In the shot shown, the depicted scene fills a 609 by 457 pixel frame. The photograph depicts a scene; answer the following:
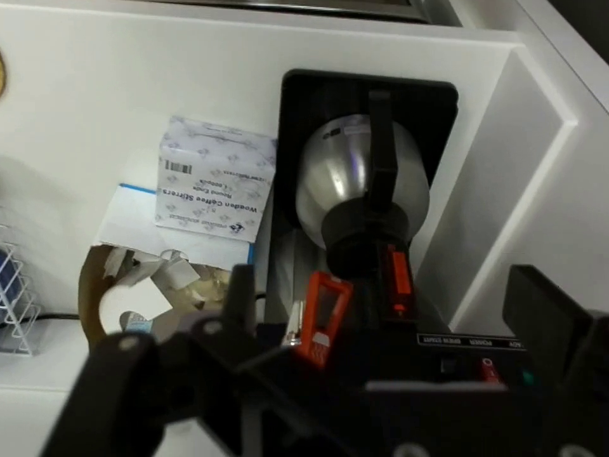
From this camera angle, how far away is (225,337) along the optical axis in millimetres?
111

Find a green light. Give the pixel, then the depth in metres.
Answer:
[526,377], 0.317 metres

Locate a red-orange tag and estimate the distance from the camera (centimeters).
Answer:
(325,318), 28.7 centimeters

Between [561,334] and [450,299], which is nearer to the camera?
[561,334]

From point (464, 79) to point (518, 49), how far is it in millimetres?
64

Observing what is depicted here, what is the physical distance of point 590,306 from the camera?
40.2 cm

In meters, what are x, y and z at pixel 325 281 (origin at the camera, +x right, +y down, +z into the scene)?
(0.012, 0.032, 0.283)

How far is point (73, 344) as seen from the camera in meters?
0.913

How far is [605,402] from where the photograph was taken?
0.085m

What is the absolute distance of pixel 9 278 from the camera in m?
0.783

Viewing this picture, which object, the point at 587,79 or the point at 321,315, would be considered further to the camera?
the point at 587,79

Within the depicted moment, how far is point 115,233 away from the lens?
62.6 centimetres

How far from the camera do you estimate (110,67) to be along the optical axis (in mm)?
555

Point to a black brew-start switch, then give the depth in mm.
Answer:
(447,365), 315 mm

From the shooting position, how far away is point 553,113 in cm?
44.9

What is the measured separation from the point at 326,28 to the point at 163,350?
19.42 inches

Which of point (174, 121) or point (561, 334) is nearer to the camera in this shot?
point (561, 334)

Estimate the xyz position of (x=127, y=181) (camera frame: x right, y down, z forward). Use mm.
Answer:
(-262, -69, 683)

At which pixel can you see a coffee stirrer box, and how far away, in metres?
(216, 181), 0.592 metres

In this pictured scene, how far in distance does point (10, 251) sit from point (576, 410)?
89.3 centimetres

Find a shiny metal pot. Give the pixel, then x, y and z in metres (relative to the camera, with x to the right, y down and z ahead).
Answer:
(358, 172), at (0.059, -0.063, 0.521)

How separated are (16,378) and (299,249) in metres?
0.613

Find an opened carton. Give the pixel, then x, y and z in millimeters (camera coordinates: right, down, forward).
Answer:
[162,298], at (-220, 108, 713)
